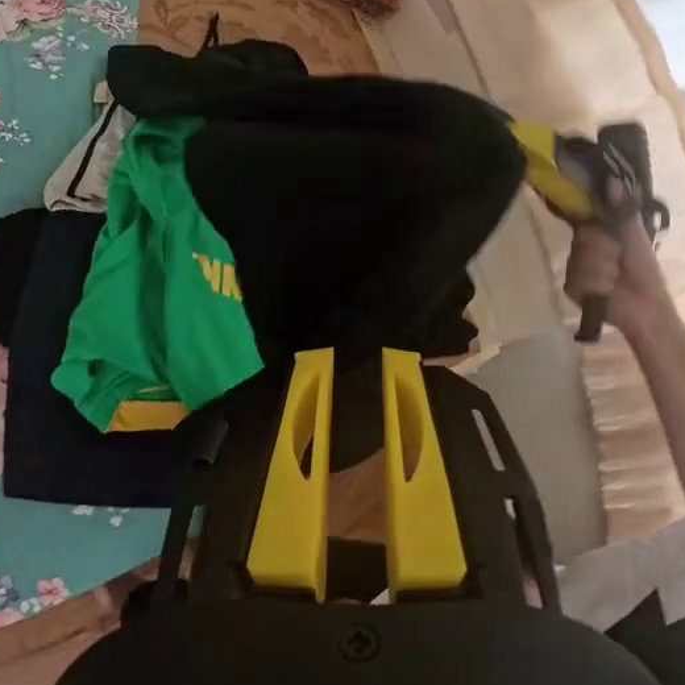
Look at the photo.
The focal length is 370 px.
Looking at this photo, what's the depth of the green shirt at (150, 294)? Roughly is fine. 361 mm
Tell me how far into the scene pixel (71, 174) sits, measured from the camera. Roughly is fine. 352 mm
How much distance separates the camera from pixel (135, 511)? Roughly is fine. 341 mm
What's the z-distance of pixel (127, 285) from the camera? Roughly is fine. 342 mm
Give me the direct distance from pixel (58, 272) to the green shirt at (150, 294). Roughly is fine. 106 mm
Looking from the camera, how much further away is pixel (668, 144) than pixel (58, 272)? Roughly is fine. 356 mm
Estimate the true distance between pixel (434, 569) and pixel (71, 174). Roughly is fine. 513 mm
how much farther is pixel (239, 348) compared to pixel (434, 569)
Roughly is fine. 378 mm
